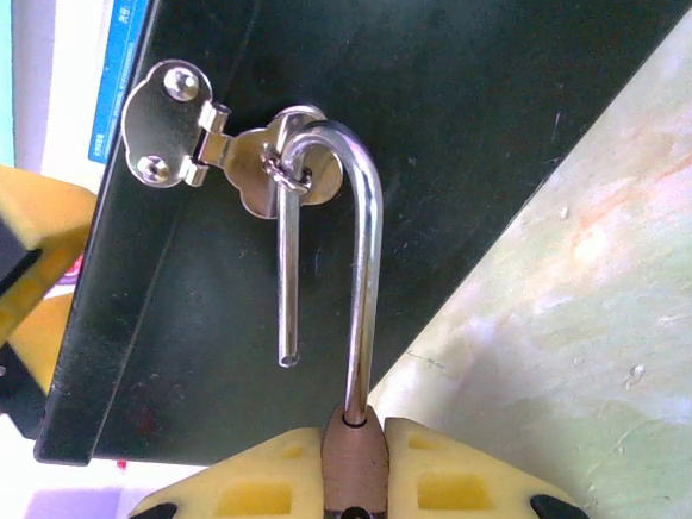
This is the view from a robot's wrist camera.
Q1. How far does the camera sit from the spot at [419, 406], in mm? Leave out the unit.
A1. 122

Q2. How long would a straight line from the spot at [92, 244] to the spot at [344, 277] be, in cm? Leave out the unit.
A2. 5.6

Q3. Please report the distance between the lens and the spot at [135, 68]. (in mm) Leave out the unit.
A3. 77

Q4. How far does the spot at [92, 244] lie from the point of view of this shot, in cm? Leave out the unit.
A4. 9.4

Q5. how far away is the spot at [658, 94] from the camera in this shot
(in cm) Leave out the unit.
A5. 8.7

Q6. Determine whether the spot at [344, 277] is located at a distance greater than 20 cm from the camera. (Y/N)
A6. N

